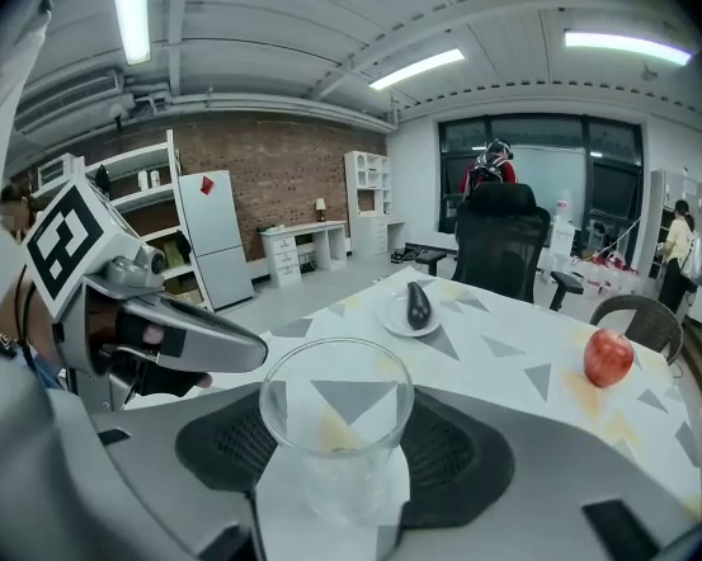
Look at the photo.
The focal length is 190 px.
- What's the extra depth of the surface at column 262, row 283 beyond the dark aubergine seen at column 420, row 303?
- 2.35 meters
- Determine whether the surface at column 395, row 168 is positioned farther from the camera than the white plate seen at column 395, row 320. Reply YES or NO.
- YES
- Find the distance between the surface at column 316, row 272 and the camera.
- 2.96 meters
- Pick the farther one: the surface at column 255, row 330 or the surface at column 367, row 232.
- The surface at column 367, row 232
- Judging from the image, how far is the dark aubergine seen at column 420, row 303 from the surface at column 316, row 272?
- 2.72 meters
- Give me the depth of the surface at column 333, row 239.
- 3.02 meters
- In this picture, how far from the camera is the surface at column 386, row 260?
- 3.28 meters
- How far off is the white plate seen at column 395, row 320 from the surface at column 255, row 330?
- 1.62 meters
